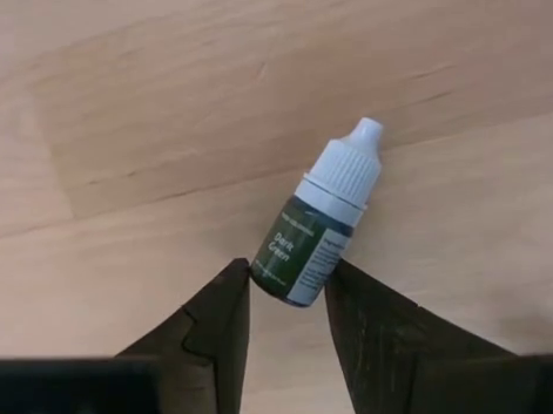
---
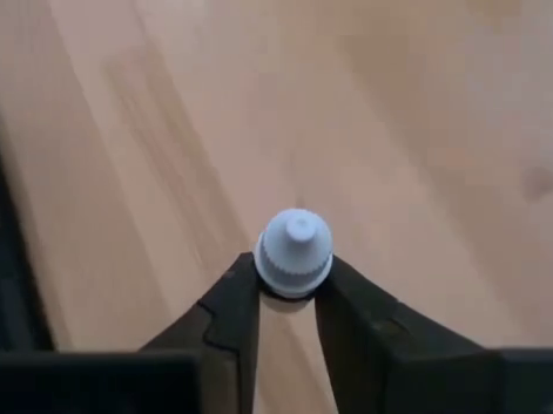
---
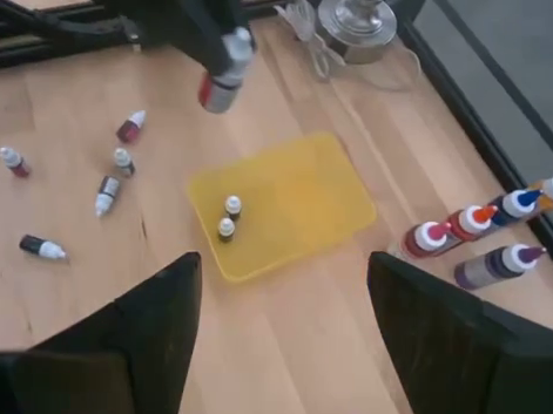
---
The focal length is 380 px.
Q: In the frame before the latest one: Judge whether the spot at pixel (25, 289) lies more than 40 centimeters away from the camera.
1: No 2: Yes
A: 1: No
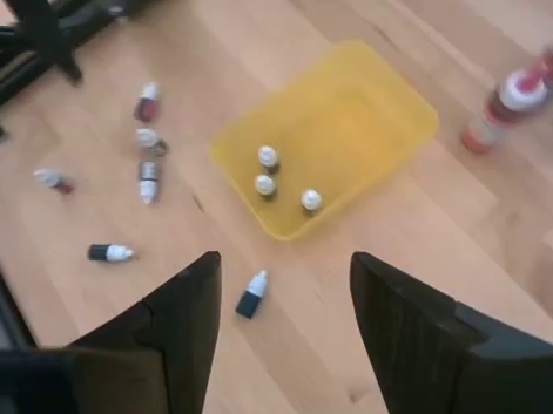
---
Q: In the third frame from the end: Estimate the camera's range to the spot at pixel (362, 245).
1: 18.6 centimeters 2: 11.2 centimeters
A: 1: 18.6 centimeters
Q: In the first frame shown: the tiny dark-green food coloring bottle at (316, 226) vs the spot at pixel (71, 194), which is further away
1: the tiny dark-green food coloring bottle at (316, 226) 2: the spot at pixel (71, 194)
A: 2: the spot at pixel (71, 194)
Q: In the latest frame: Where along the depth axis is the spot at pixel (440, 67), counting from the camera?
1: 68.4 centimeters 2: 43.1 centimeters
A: 2: 43.1 centimeters
